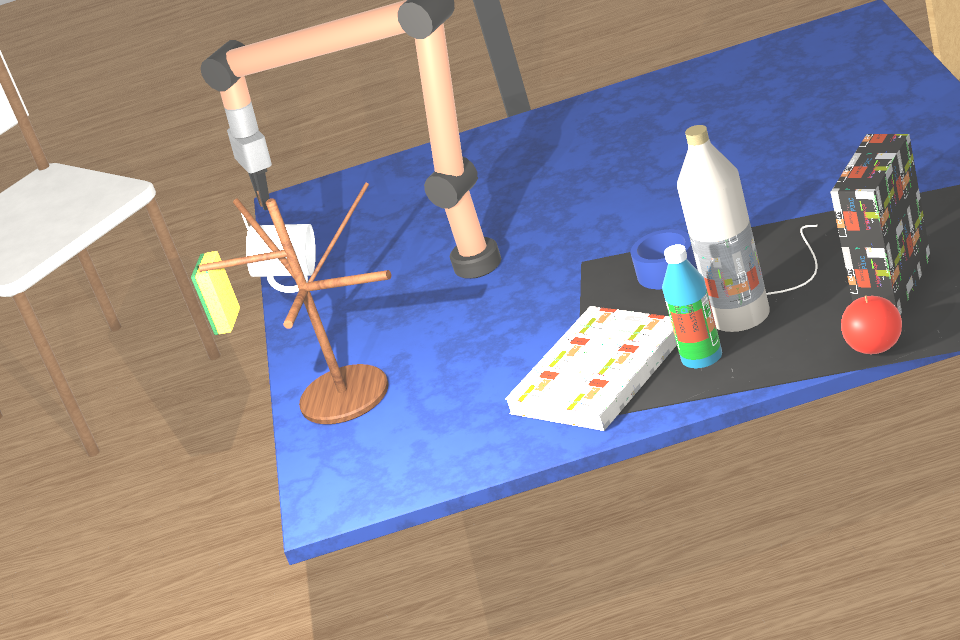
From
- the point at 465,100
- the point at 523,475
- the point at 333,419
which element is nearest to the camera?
the point at 523,475

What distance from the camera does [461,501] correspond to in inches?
101.74

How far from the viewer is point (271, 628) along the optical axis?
3467mm

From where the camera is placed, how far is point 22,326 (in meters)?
4.761

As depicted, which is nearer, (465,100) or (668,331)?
(668,331)

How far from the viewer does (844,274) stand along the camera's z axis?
9.099ft

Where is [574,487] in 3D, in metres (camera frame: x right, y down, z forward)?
(0.180, 0.319, 3.573)

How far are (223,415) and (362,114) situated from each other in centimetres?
140.7

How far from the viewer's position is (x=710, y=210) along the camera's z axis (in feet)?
8.593

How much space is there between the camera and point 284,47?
9.858 ft

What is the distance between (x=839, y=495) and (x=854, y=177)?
3.033 ft

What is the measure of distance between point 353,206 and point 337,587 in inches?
38.43

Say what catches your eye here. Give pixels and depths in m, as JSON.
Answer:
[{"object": "sponge", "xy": [216, 295], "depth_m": 2.738}]

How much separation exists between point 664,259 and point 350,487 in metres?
0.599

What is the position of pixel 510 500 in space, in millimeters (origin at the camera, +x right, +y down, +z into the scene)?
(58, 345, 3594)

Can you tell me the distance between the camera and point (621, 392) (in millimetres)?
2634

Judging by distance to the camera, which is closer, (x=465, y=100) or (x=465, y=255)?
(x=465, y=255)

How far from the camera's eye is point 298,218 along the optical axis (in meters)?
3.422
